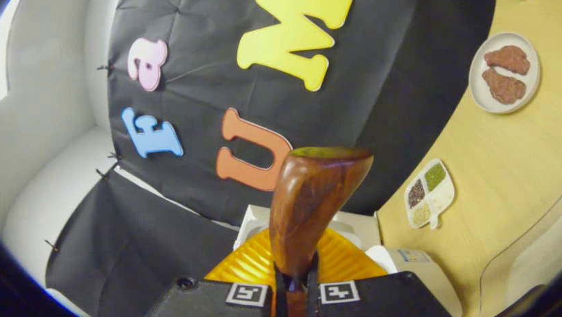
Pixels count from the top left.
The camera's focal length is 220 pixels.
**Question:** Along the viewing direction, how far away is point x=273, y=275 in centimetres? Just the number.
**Answer:** 8.9

**Question:** Along the viewing direction, how far away is the wooden spoon at x=312, y=206 in centimetres? Just the number.
**Answer:** 7.6

**Question:** Along the viewing direction, how far away is the rice cooker at x=411, y=266 in centimetres? Just the number.
**Answer:** 29.0

**Question:** Along the viewing direction, how far away is point x=246, y=3 in centimetres? Just the number.
**Answer:** 50.1

